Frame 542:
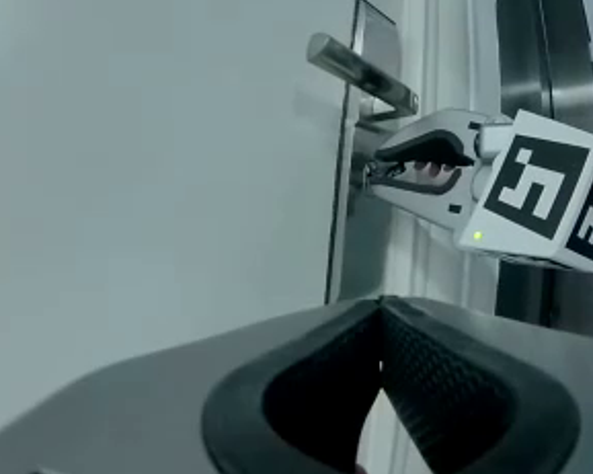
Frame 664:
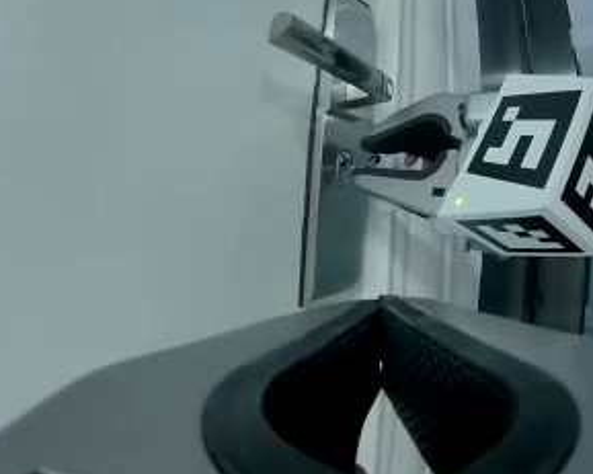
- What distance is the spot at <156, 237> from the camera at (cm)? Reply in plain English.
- The estimated depth of the spot at <156, 237> from the camera is 20.6 cm.
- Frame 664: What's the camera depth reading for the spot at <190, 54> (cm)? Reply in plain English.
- The distance between the lens and the spot at <190, 54> is 19.4 cm.
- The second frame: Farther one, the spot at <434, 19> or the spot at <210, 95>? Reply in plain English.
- Comparing the spot at <434, 19> with the spot at <210, 95>, the object at greater depth is the spot at <434, 19>.
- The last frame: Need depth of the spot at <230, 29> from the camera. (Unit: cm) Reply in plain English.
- Looking through the camera, the spot at <230, 29> is about 20.6 cm away.
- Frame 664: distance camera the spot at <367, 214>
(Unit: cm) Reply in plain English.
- The range from the camera to the spot at <367, 214> is 32.1 cm.
